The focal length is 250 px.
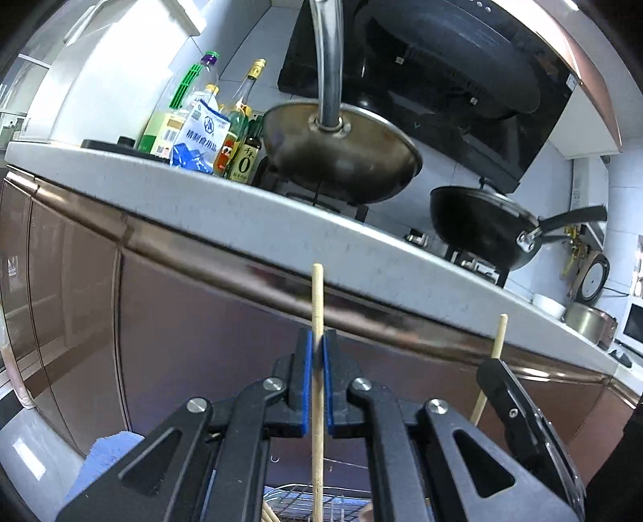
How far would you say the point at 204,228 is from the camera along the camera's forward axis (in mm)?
168

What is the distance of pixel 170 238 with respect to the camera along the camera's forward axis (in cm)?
17.5

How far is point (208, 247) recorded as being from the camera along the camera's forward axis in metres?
0.175

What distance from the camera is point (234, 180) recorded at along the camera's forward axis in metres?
0.615

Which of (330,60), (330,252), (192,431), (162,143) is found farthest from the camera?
(162,143)

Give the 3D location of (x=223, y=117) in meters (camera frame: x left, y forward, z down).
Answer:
(0.205, 0.431, -0.330)

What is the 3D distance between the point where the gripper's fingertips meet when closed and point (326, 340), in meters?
0.018

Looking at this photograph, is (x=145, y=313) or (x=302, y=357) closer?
(x=302, y=357)

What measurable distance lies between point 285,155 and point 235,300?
1.022ft

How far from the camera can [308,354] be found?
0.099m

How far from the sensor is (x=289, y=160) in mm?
405

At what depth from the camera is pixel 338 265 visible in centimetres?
17.4

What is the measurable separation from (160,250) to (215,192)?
0.073 m

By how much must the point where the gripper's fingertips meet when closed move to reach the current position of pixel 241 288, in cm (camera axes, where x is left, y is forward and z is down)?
(5.9, 5.3, -2.1)

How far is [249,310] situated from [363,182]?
322 millimetres

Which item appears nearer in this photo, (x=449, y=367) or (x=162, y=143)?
(x=449, y=367)

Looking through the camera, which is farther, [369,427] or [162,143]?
[162,143]

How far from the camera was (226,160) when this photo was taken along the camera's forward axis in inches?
19.62

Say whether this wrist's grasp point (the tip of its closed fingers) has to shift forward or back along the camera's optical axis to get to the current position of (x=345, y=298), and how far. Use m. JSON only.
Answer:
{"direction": "forward", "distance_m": 0.053}

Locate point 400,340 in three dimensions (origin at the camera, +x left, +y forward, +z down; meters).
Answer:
(-0.069, 0.194, 0.059)

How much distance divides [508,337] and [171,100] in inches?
24.46

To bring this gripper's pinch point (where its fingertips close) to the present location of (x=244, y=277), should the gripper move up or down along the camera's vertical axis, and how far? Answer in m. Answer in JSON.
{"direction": "up", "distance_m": 0.030}

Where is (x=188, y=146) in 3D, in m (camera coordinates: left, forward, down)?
(0.250, 0.384, -0.239)

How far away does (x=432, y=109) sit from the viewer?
1.894ft

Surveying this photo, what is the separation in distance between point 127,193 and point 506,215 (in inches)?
22.65

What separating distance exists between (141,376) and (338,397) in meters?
0.254

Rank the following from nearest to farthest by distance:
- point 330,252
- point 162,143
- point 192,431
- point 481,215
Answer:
1. point 192,431
2. point 330,252
3. point 162,143
4. point 481,215
